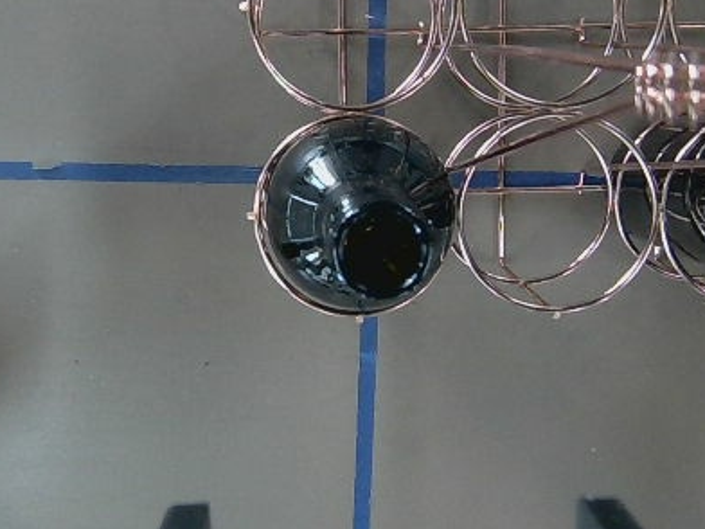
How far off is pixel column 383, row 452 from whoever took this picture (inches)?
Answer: About 19 inches from the camera.
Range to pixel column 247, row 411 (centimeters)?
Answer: Depth: 49 centimeters.
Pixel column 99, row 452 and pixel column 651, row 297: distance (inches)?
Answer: It's about 13 inches.
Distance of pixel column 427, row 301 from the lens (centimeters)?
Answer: Close to 48 centimeters.
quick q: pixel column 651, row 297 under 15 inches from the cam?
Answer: No.
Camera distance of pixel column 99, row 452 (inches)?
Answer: I'd say 19 inches.
